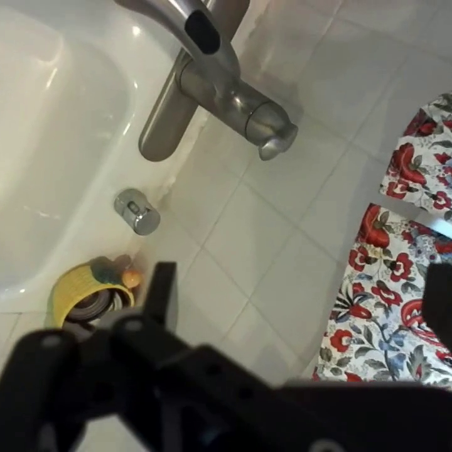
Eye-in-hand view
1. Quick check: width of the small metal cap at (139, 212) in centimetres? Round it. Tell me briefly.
Approximately 4 cm.
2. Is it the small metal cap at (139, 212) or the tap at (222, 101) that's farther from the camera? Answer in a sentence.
The small metal cap is the farther one.
